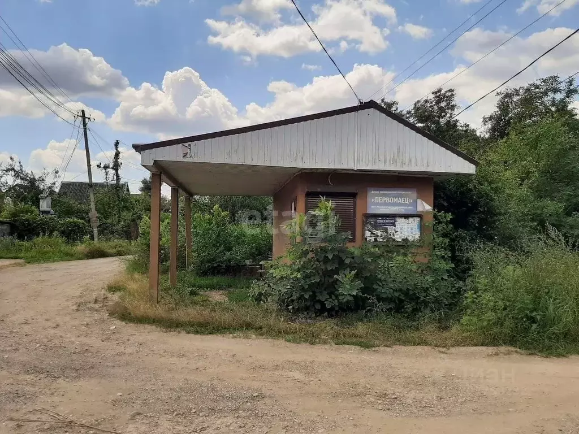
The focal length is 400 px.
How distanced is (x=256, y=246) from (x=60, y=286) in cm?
595

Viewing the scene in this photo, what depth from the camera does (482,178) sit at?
31.5 feet

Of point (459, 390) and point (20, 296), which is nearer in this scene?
point (459, 390)

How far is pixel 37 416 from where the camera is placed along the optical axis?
3.31 meters

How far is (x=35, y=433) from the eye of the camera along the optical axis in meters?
3.02

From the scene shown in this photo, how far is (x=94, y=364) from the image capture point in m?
4.61

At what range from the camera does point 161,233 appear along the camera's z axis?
42.0 feet

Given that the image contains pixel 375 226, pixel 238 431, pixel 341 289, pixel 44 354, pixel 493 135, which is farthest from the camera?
pixel 493 135

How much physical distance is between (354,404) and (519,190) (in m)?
9.01

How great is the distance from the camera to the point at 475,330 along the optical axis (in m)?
5.70

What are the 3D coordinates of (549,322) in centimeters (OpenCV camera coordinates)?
(357, 145, 552)

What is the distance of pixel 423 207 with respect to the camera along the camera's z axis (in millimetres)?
8250

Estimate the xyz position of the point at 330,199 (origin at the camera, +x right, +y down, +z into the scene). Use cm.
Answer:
(82, -35, 805)

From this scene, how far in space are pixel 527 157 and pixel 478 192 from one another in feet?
14.5

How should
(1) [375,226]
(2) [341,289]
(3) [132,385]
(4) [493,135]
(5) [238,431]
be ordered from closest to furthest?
(5) [238,431] → (3) [132,385] → (2) [341,289] → (1) [375,226] → (4) [493,135]

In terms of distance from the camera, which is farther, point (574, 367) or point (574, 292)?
point (574, 292)

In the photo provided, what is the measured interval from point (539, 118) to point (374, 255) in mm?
16413

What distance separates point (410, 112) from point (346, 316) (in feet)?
71.6

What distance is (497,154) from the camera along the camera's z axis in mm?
14039

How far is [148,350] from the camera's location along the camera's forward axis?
514 cm

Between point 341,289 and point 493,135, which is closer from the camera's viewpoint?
point 341,289

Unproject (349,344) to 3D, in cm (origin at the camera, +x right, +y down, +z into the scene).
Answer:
(82, 174, 547)

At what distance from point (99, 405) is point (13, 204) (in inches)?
1048
